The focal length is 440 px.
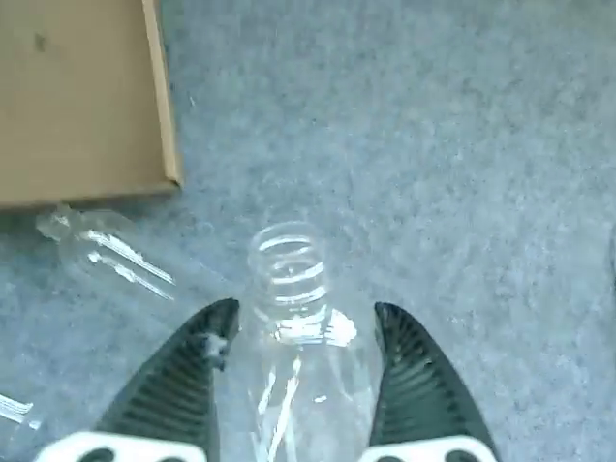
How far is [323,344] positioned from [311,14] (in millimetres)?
207

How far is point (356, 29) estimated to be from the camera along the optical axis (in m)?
0.284

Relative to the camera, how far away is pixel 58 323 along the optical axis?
0.257 metres

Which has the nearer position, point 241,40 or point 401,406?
point 401,406

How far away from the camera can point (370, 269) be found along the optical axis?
283 mm

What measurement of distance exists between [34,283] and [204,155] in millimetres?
122

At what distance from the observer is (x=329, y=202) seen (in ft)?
0.919

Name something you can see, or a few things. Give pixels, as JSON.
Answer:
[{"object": "clear bottle", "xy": [290, 279]}]

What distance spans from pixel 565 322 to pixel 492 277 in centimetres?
6.3

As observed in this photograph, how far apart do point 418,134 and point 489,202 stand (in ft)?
0.223

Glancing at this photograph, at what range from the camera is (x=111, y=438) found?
0.241 feet

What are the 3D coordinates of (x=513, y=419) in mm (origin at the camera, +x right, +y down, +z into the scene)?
(140, 129, 295)

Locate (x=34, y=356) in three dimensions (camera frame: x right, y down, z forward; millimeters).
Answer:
(-157, 72, 255)

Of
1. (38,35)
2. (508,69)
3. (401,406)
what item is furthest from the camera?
(508,69)

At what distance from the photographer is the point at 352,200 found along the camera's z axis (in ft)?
0.926

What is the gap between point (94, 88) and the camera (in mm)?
260

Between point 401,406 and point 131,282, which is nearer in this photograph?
point 401,406

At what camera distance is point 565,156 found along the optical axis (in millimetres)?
305
